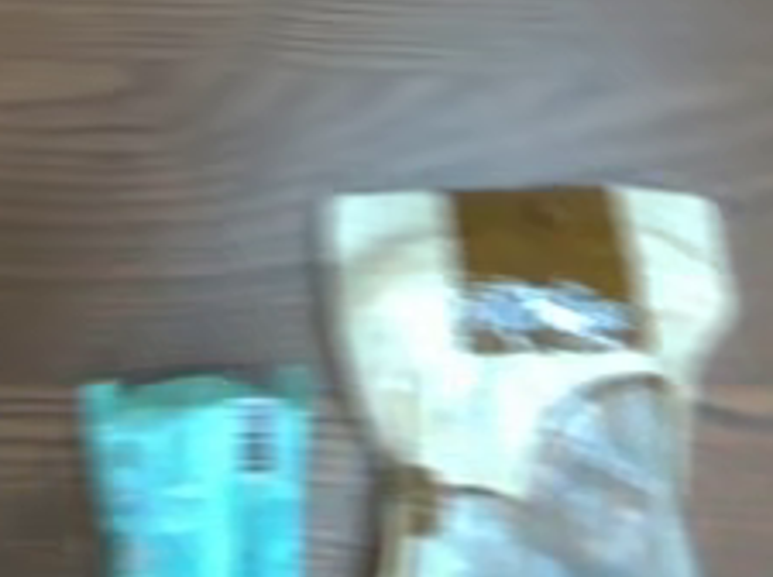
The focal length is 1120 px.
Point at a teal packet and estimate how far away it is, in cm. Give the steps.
Pixel: (200, 437)
Endpoints: (111, 560), (300, 556)
Apparent size = sqrt((300 - 111)**2 + (560 - 556)**2) = 189 px
True size ~ 6.5 cm
Depth = focal length * true size / apparent size = 1120 * 6.5 / 189 = 38.5 cm
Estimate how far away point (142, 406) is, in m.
0.399
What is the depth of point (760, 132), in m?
0.452
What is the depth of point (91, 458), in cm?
40.9
